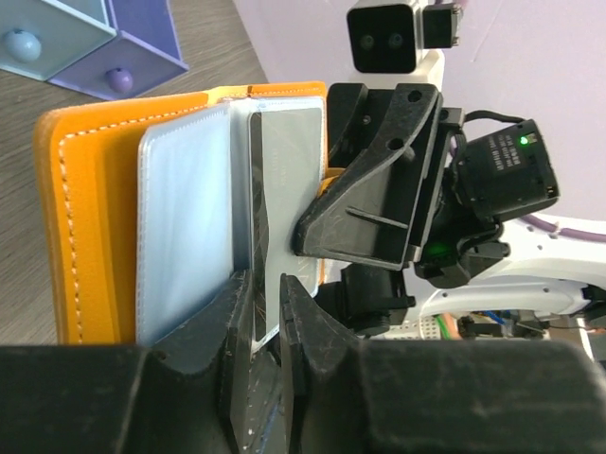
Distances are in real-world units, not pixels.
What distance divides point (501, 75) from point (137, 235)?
684 mm

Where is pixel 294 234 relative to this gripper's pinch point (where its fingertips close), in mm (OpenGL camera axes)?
(11, 16, -21)

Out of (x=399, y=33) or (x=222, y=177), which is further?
(x=399, y=33)

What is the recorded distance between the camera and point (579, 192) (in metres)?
0.704

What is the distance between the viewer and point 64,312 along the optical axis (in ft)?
0.287

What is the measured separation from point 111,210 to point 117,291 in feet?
0.066

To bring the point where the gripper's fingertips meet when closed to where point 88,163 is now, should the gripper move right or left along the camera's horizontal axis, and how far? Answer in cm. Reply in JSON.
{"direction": "left", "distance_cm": 3.2}

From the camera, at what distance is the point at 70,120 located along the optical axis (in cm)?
8.1

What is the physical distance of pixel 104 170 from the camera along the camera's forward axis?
89 millimetres

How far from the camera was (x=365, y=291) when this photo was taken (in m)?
0.491

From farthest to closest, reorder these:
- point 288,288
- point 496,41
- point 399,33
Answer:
1. point 496,41
2. point 399,33
3. point 288,288

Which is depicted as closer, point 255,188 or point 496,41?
point 255,188

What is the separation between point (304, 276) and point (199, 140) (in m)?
0.094

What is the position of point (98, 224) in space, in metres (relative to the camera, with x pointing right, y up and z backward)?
(-0.046, 0.001, -0.089)

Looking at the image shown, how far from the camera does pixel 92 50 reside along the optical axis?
0.261 meters

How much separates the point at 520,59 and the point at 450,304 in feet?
1.308

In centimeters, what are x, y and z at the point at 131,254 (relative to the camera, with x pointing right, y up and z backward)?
(-4.2, -0.7, -9.7)

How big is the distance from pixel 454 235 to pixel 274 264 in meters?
0.219

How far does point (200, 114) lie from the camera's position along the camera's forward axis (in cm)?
11.0

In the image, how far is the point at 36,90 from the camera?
273mm

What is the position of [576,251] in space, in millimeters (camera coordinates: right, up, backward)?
(246, -22, -387)

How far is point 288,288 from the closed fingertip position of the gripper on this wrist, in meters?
0.030

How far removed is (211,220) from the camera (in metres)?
0.119

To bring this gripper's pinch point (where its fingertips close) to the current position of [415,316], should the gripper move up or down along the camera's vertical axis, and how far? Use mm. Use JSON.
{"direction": "down", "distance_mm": 85}

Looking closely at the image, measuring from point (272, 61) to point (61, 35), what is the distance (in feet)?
1.593

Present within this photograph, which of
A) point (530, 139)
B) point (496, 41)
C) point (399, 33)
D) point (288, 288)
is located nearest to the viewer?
point (288, 288)

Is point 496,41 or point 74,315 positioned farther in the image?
point 496,41
